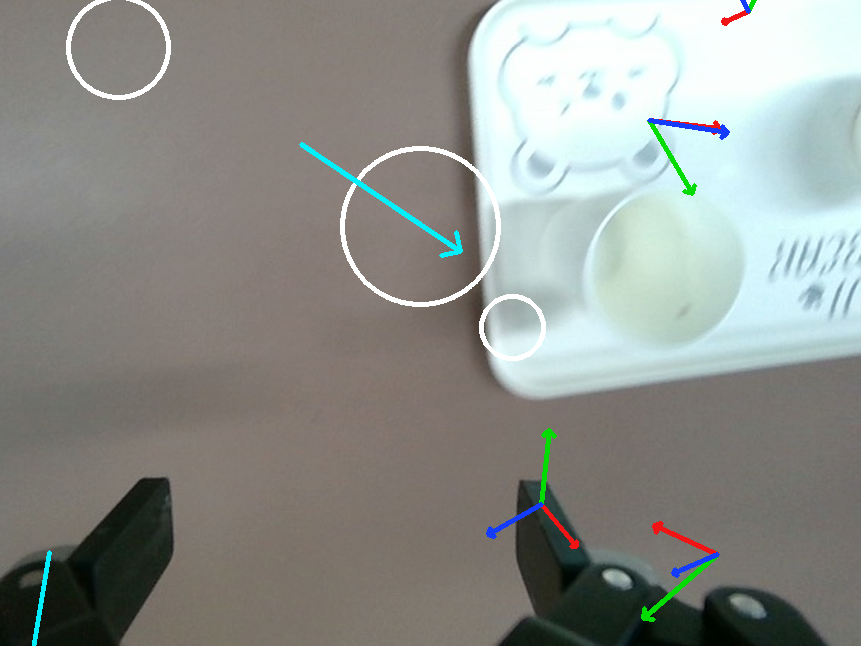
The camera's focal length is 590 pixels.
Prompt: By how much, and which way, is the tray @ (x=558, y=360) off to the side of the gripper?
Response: right: 11.6 cm

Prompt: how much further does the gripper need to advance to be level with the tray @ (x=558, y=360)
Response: roughly 18.6 cm

